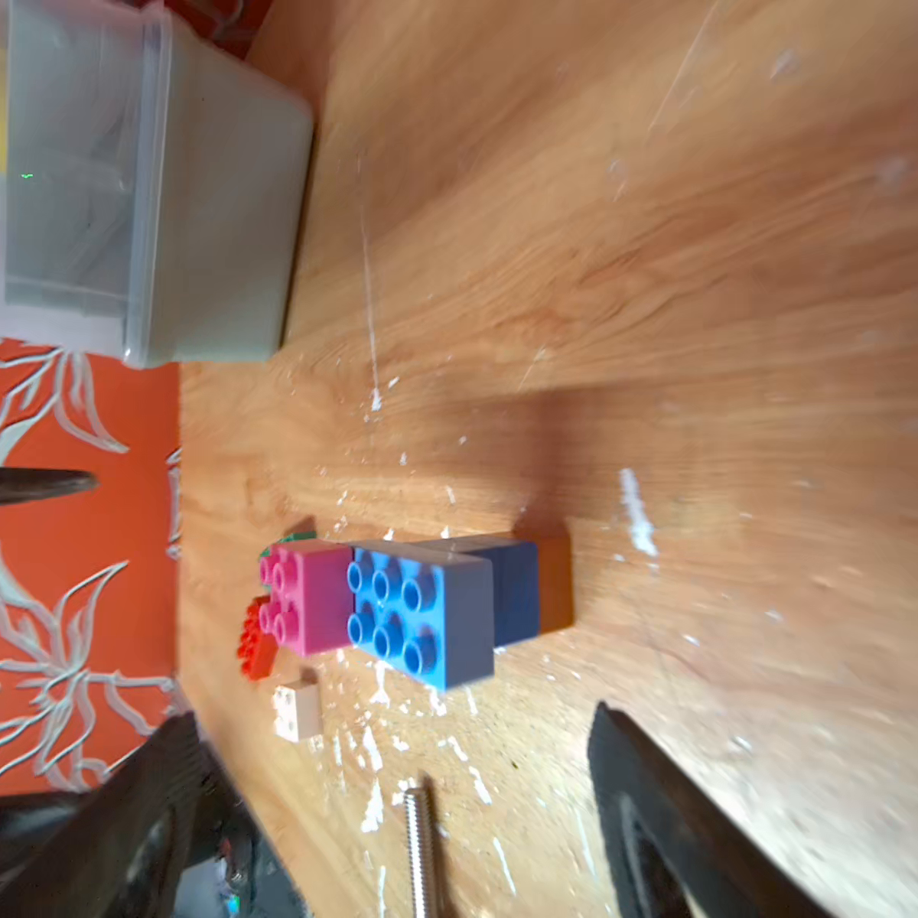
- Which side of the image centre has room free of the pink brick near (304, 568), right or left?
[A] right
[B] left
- A
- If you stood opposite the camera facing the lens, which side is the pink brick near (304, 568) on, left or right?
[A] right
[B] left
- A
